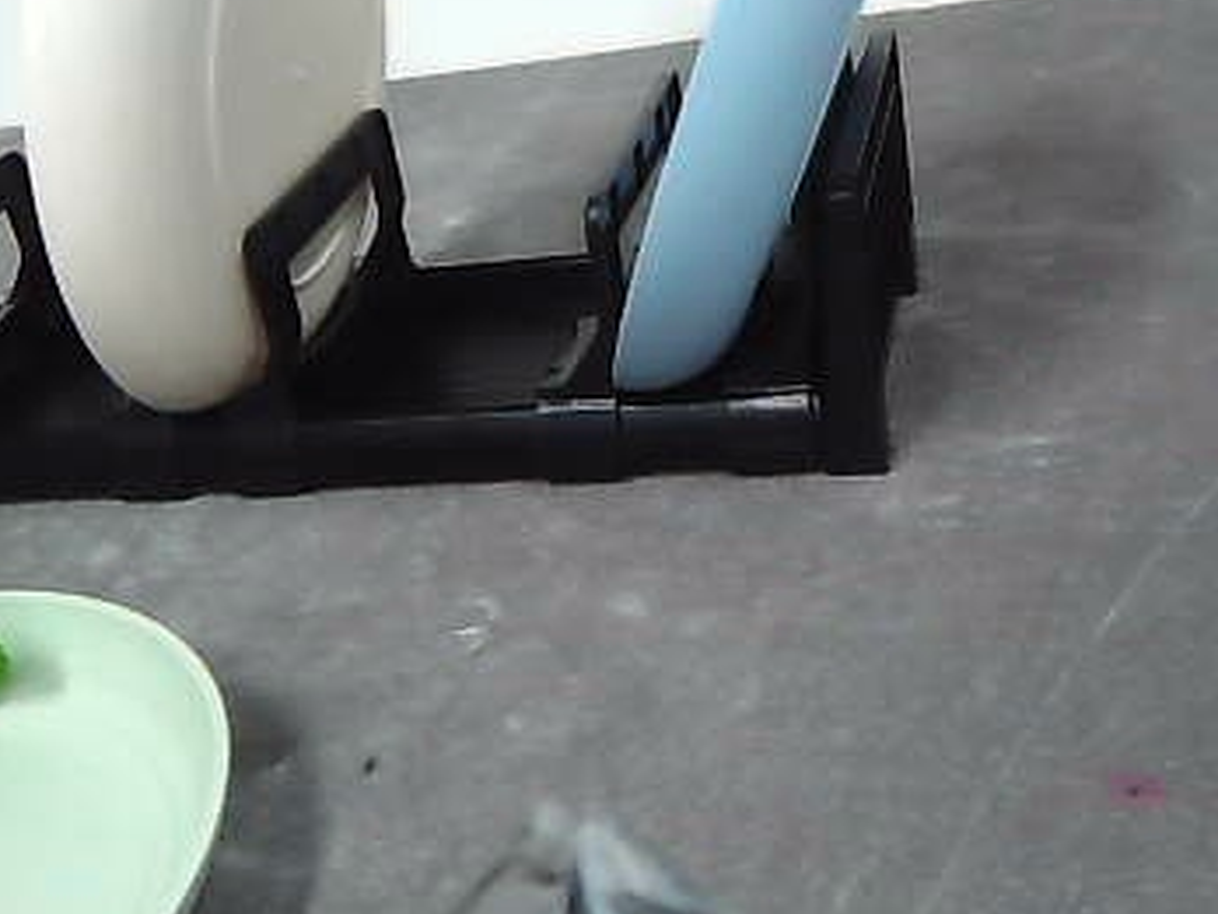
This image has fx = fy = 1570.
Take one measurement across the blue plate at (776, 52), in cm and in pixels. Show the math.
Real size ≈ 2.9 cm
Endpoints: (712, 30), (835, 72)
Size in the image = √((835 - 712)² + (72 - 30)²) = 130 px
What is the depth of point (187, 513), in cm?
46.0
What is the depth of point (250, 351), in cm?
44.7
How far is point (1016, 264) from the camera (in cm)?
48.5
